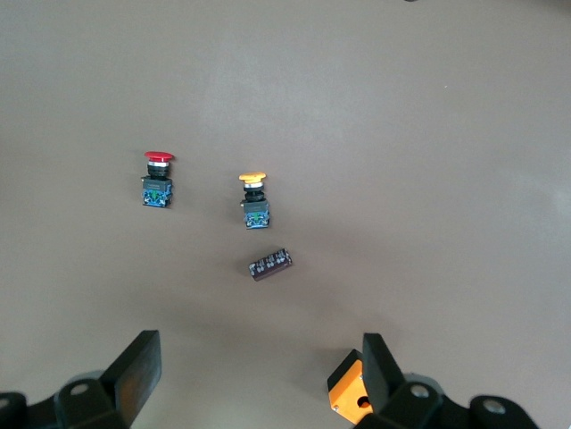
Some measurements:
the box seen at (x=348, y=392) separation from fingertips	411 mm
